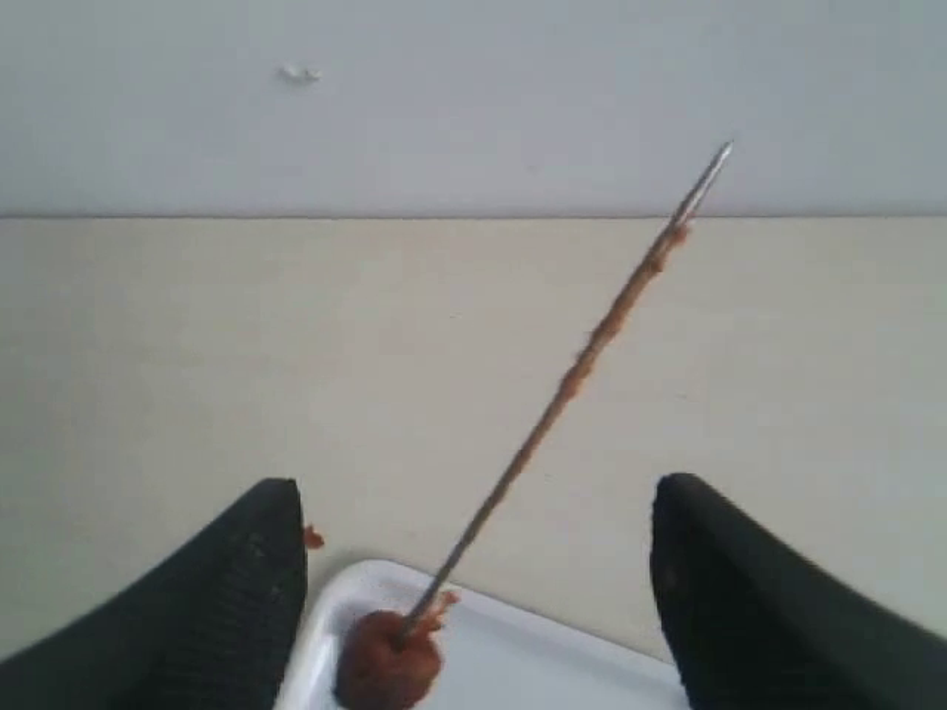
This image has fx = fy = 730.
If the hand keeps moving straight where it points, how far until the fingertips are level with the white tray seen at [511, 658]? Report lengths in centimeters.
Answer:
14.8 cm
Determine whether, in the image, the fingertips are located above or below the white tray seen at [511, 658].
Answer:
above
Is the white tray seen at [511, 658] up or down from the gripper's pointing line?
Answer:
down
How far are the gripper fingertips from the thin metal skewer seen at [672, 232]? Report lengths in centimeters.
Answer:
28.2 cm
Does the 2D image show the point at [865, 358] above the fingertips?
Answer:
yes
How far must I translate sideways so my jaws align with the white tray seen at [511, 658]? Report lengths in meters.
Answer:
right by 0.018 m
